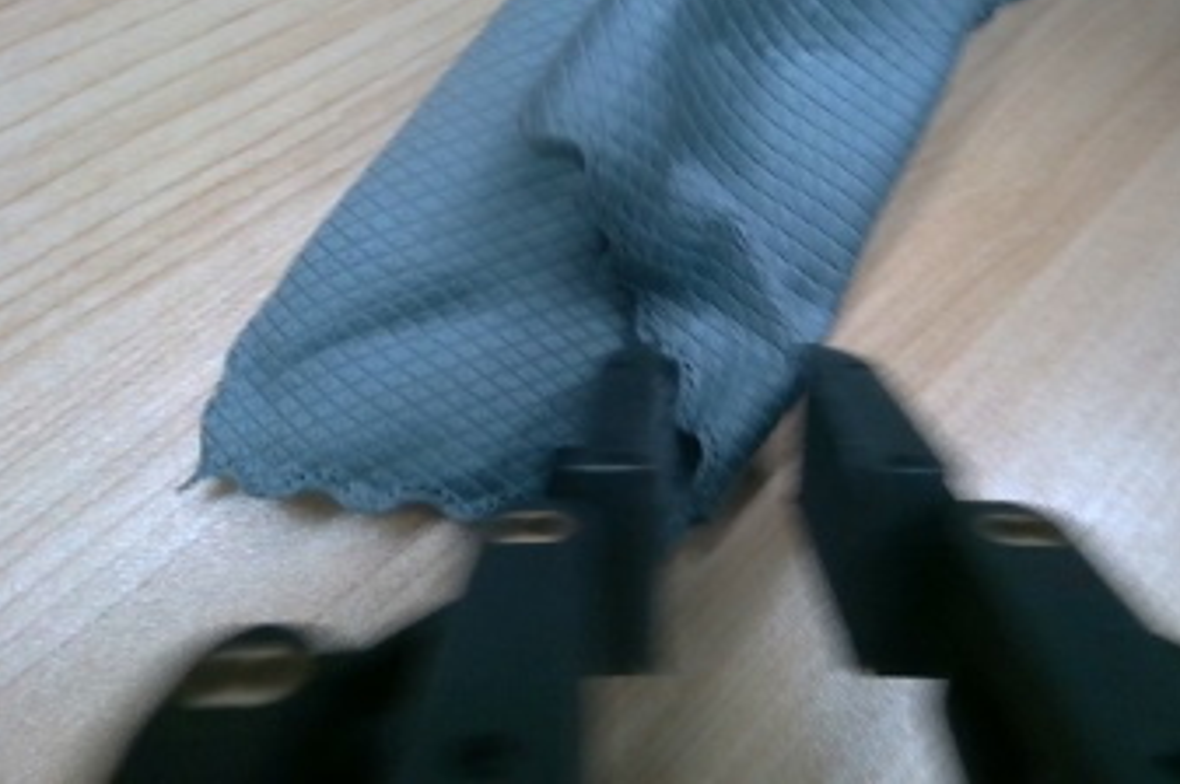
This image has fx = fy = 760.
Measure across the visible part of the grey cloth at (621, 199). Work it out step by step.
True size ≈ 5.9 cm
Edge pixels: (448, 74), (814, 339)
Size in pixels = sqrt((814 - 448)^2 + (339 - 74)^2) = 452 px
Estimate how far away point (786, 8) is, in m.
0.10
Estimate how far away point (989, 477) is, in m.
0.12
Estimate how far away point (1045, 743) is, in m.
0.05
